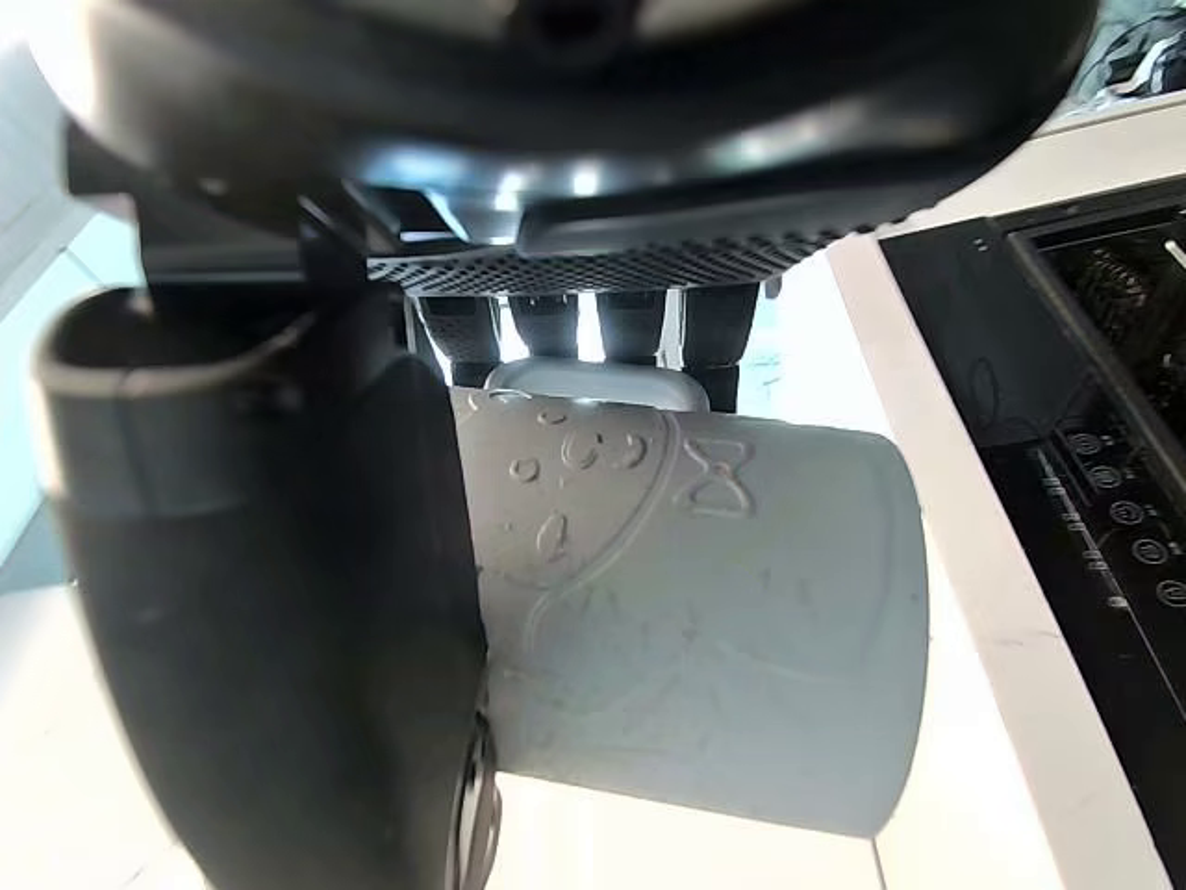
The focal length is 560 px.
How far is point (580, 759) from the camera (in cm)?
7.5
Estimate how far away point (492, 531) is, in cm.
8.2
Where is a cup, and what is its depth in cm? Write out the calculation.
Pixel: (714, 631)
Edge pixels: (645, 797), (711, 413)
Size in pixels = √((711 − 645)² + (797 − 413)²) = 390 px
Physical size ≈ 5.5 cm
Depth = focal length × physical size ÷ size in pixels = 560 × 5.5 ÷ 390 = 7.9 cm
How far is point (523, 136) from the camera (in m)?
0.044
